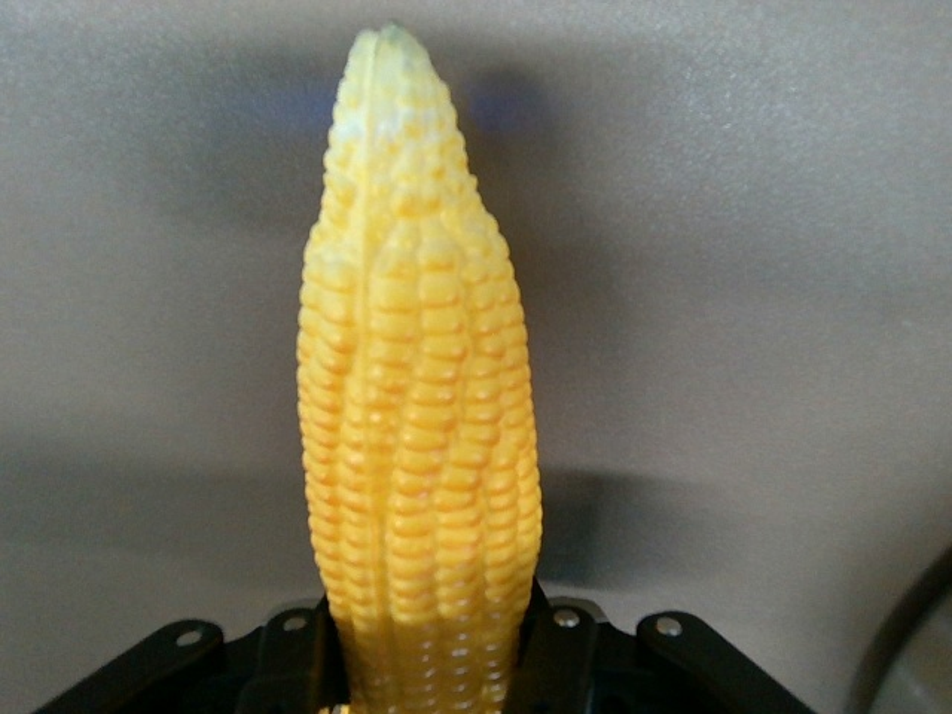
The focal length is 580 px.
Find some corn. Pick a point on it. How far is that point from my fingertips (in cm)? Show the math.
Where the fingertips would meet: at (441, 568), depth: about 16.4 cm
Corn: at (414, 393), depth: about 8.6 cm
Forward = object depth - fingertip depth = 8.6 - 16.4 = -7.8 cm
Right of the fingertips: about 0.1 cm
Down from the fingertips: about -5.5 cm
Distance = sqrt(forward^2 + right^2 + down^2) = sqrt((-7.8)^2 + 0.1^2 + (-5.5)^2) = 9.5 cm
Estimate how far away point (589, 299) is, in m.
0.120
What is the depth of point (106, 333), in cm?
13.1
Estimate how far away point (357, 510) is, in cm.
9.3
